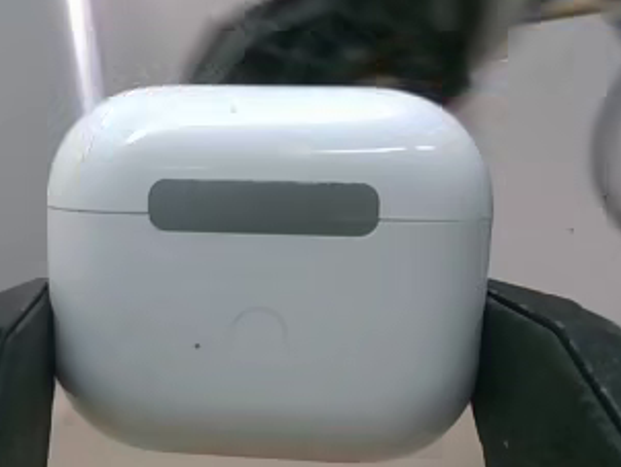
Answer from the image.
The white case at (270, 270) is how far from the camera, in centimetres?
Approx. 9 cm.

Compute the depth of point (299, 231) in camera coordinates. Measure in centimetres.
Approx. 9 cm.

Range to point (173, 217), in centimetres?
Approx. 9 cm.

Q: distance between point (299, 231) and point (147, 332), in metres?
Approx. 0.02 m.

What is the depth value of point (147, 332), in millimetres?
Approx. 89 mm.

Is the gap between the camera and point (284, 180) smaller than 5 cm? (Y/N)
N.

